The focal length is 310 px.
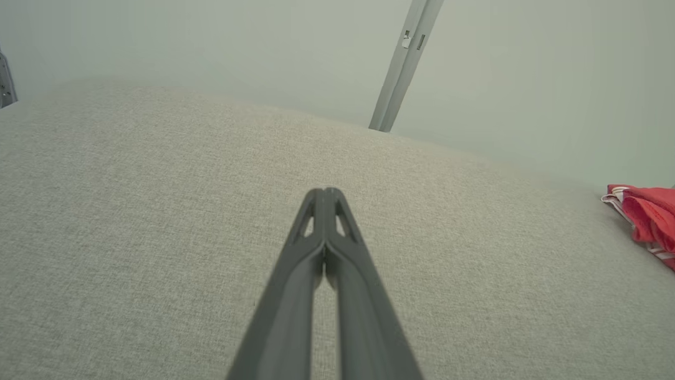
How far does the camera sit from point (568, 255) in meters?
0.349

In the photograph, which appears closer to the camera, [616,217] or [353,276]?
[353,276]

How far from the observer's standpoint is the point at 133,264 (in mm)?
200

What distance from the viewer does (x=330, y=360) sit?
0.641 feet

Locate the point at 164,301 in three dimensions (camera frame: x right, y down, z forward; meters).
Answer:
(-0.113, 0.073, 0.190)

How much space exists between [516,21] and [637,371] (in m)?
0.736

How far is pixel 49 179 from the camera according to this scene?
23.4cm

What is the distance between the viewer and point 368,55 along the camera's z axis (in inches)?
29.03

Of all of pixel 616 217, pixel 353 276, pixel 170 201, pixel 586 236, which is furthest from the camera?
pixel 616 217

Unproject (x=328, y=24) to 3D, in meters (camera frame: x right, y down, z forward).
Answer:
(-0.020, -0.387, 0.691)

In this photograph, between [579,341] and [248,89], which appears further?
[248,89]

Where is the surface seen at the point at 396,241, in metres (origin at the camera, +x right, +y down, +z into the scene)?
(0.054, 0.047, 0.289)

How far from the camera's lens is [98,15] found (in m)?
0.640

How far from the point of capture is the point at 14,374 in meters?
0.139

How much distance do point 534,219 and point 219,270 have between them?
374 mm

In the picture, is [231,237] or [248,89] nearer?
[231,237]

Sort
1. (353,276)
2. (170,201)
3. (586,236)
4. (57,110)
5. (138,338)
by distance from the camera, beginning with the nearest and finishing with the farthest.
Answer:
(353,276), (138,338), (170,201), (57,110), (586,236)

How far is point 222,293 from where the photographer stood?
205mm

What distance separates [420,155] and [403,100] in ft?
1.343

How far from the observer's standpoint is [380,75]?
76.6cm

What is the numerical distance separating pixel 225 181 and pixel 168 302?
0.127 metres

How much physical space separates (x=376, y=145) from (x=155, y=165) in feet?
0.963

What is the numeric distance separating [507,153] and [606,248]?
23.19 inches
